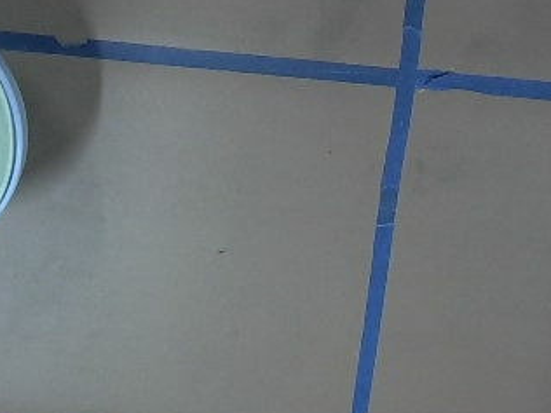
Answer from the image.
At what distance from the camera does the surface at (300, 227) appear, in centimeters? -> ~46.9 cm
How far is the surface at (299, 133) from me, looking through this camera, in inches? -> ~17.9 in
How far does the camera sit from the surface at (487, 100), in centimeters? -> ~44.6 cm
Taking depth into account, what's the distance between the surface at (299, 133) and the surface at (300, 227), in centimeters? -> ~5.5 cm
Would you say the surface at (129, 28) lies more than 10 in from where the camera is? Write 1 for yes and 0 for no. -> 1
